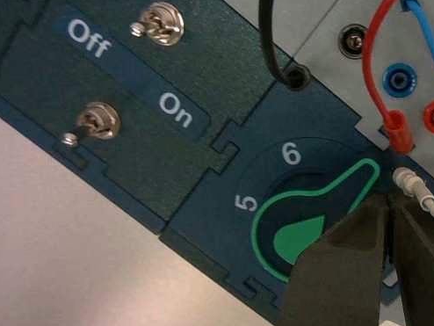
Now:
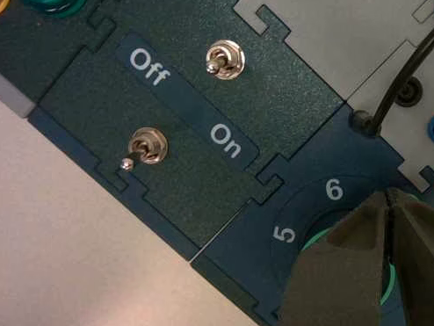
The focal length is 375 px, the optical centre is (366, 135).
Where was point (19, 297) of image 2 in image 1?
[32, 277]
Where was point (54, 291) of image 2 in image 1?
[62, 271]
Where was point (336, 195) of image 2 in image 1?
[293, 159]
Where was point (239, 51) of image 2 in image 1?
[176, 13]
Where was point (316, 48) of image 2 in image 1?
[255, 3]
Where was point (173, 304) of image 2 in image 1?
[172, 279]
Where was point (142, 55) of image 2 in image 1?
[80, 27]
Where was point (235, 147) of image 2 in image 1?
[186, 116]
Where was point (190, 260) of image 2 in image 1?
[158, 234]
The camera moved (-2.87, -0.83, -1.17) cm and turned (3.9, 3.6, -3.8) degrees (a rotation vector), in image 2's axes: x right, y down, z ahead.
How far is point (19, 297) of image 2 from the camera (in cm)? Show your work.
Match in image 1: (32, 277)
Lens distortion: small
With the camera's turn undone = (32, 277) rotated by (-3.9, -3.6, 3.8) degrees = (-34, 291)
Shift in x = -34 − 19 = -53 px
Pixels from centre = -34 − 366 = -400 px
Depth = (focal length × move right − pixels from centre × move ahead) ÷ shift = (375 × (-2.87) − (-400) × (-1.17)) ÷ (-53) = (-1076.25 − 468) ÷ (-53) = -1544.25 ÷ (-53) = 29.1 cm
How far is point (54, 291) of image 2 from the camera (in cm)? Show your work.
Match in image 1: (62, 271)
Lens distortion: small
With the camera's turn undone = (62, 271) rotated by (-3.9, -3.6, 3.8) degrees = (2, 286)
Shift in x = 2 − 54 = -52 px
Pixels from centre = 2 − 366 = -364 px
Depth = (focal length × move right − pixels from centre × move ahead) ÷ shift = (375 × (-2.87) − (-364) × (-1.17)) ÷ (-52) = (-1076.25 − 425.88) ÷ (-52) = -1502.13 ÷ (-52) = 28.9 cm
